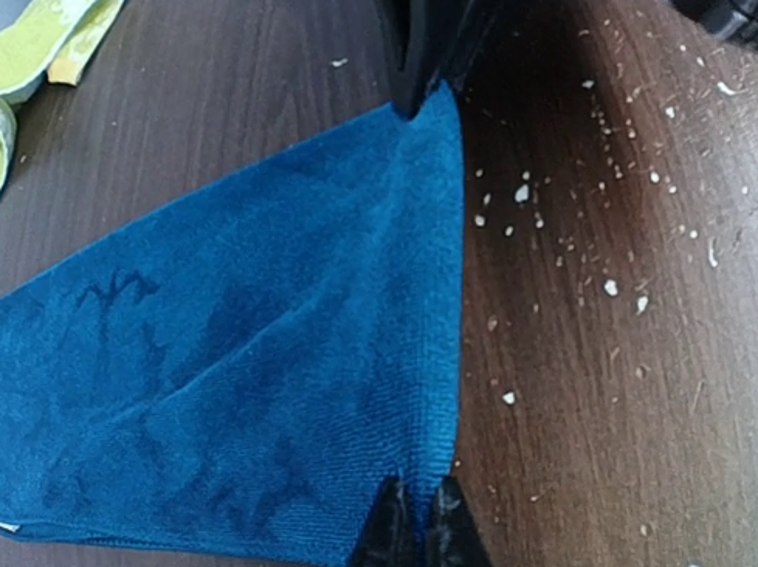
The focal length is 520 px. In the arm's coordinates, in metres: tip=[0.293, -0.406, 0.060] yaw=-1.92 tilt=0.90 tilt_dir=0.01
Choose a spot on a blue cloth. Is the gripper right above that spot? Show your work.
Blue cloth: at (210, 384)
Spot straight below the gripper: (488, 482)
Error right in the picture ~ -0.095 m
Error up in the picture ~ 0.027 m
Picture right, in the arm's axes = (cos(yaw), sin(yaw)) = (cos(-1.92), sin(-1.92)) = (-0.342, -0.940)
Picture up, in the arm's axes = (-sin(yaw), cos(yaw)) = (0.940, -0.342)
Move = error right * picture right + error up * picture up = -0.095 * (-0.342, -0.940) + 0.027 * (0.940, -0.342) = (0.058, 0.080) m
Goal = tip + move = (0.293, -0.406) + (0.058, 0.080) = (0.351, -0.326) m
Distance to move = sqrt(0.058**2 + 0.080**2) = 0.099 m
Lined up (within 0.02 m)? 0.099 >= 0.02, so no
